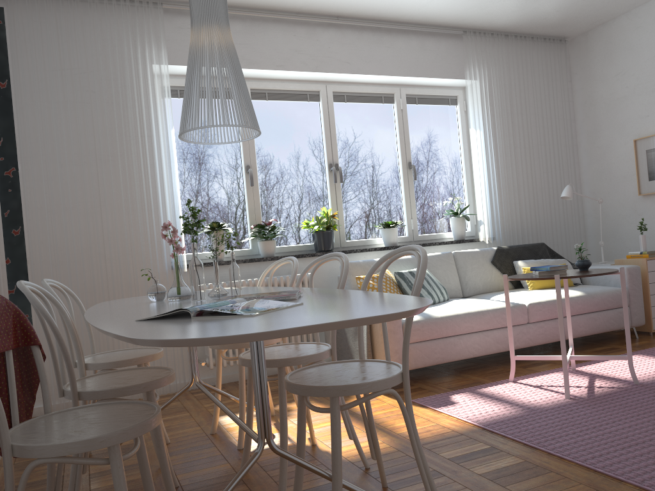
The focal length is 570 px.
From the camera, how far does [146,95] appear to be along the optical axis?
412 centimetres

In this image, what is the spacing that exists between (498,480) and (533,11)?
4.37 m

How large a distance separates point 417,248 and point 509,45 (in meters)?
4.33

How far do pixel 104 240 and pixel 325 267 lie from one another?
1.73 metres

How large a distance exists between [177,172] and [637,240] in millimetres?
4246

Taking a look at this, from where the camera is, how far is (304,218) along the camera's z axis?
16.2 feet

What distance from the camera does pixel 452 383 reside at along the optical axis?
12.2 feet

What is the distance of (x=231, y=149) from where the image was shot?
471 centimetres

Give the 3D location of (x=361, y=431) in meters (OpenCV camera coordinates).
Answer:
(0.17, 0.90, 2.88)

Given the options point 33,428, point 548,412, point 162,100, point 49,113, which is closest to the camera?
point 33,428

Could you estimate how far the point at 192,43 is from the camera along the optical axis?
1980 millimetres

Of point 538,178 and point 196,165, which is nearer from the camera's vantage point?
point 196,165

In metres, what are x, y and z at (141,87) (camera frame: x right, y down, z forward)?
(-1.36, -1.22, 4.13)

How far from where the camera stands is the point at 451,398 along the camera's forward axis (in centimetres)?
330

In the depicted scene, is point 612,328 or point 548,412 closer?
point 548,412

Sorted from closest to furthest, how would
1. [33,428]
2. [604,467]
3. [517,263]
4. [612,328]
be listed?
[33,428], [604,467], [612,328], [517,263]

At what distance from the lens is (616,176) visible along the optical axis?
5.52m

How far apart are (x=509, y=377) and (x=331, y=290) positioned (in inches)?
74.1

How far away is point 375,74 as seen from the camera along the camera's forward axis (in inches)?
196

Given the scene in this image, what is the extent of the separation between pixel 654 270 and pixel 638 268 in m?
0.23

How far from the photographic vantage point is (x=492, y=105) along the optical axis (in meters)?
5.39

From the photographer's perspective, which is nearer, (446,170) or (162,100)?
(162,100)

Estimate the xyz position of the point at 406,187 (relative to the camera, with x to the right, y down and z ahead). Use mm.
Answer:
(742, -643, 5324)
